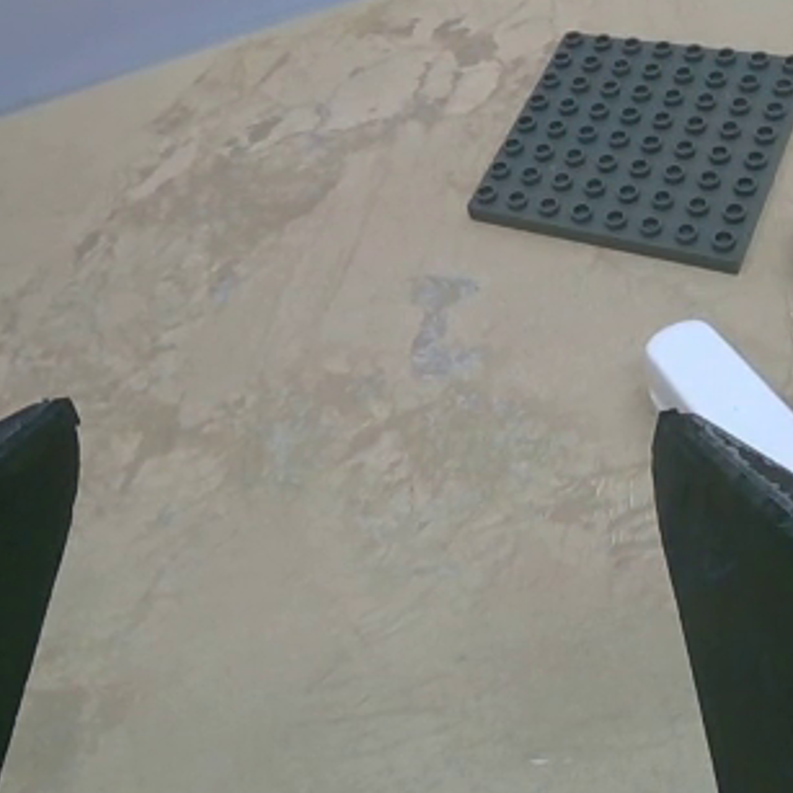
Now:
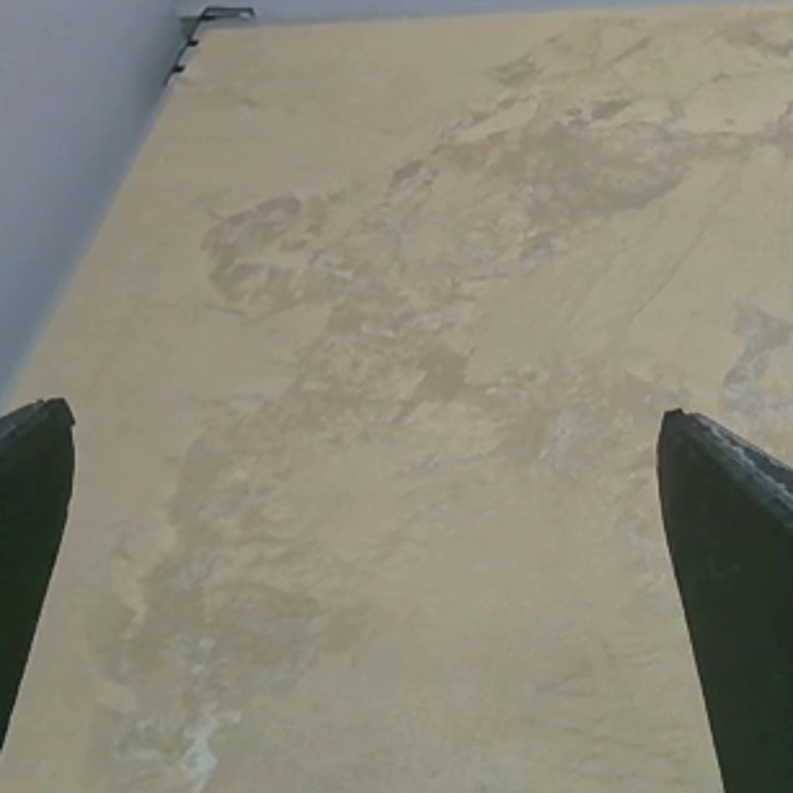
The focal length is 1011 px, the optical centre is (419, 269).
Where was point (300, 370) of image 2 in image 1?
hidden
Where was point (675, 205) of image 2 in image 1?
[338, 202]
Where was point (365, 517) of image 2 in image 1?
[113, 590]
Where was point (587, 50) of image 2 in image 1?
[233, 80]
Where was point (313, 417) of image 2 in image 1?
hidden
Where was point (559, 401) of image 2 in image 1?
[270, 418]
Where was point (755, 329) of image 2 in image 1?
[430, 293]
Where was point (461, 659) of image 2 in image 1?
[229, 691]
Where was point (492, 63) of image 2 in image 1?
[148, 117]
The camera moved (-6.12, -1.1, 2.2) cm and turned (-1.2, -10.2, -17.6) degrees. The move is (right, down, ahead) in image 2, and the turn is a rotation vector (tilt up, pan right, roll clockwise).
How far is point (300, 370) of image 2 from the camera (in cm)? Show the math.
Same point in image 1: hidden, so can't triangulate
Estimated depth ~ 46.5 cm
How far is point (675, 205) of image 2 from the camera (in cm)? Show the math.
Same point in image 1: (338, 202)
Lens distortion: small
With the camera's turn undone = (338, 202) rotated by (1.2, 10.2, 17.6) degrees = (543, 187)
Parallax in x = 543 - 675 = -132 px
Pixels from centre = 543 - 419 = 124 px
Depth = (focal length * move right - pixels from centre * move ahead) / parallax = (1011 * (-6.12) - 124 * 2.2) / (-132) = (-6187.32 - 272.8) / (-132) = -6460.12 / (-132) = 48.9 cm
